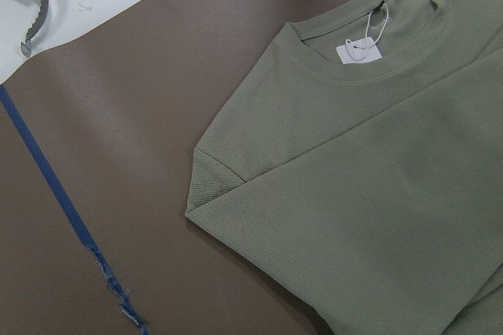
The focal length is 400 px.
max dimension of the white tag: 1.6 in
